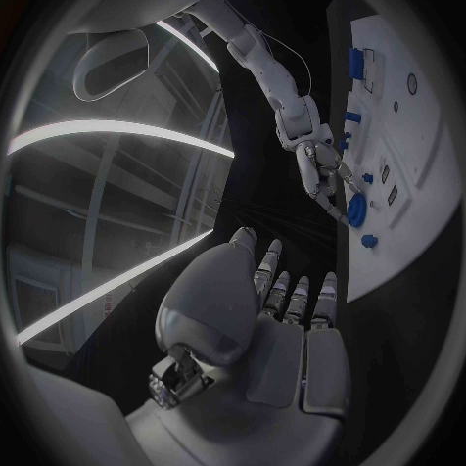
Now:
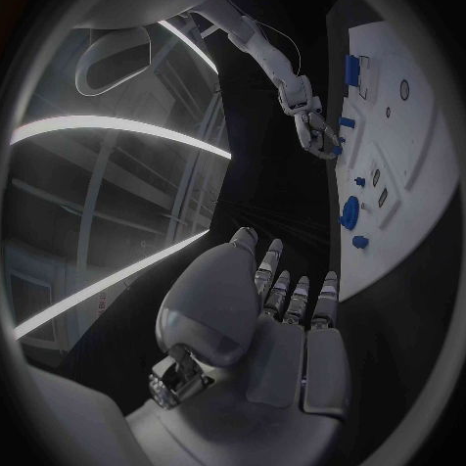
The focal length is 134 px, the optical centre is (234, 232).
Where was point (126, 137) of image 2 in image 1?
[129, 140]
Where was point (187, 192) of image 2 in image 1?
[191, 192]
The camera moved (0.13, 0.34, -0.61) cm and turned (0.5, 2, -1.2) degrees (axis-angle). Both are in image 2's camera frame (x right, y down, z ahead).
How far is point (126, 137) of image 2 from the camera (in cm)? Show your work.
In image 1: (129, 140)
Lens distortion: too large to triangulate
Depth by eye ≈ 149.3 cm
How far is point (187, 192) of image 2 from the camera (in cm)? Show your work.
In image 1: (191, 192)
Lens distortion: too large to triangulate
Depth by eye ≈ 256.9 cm
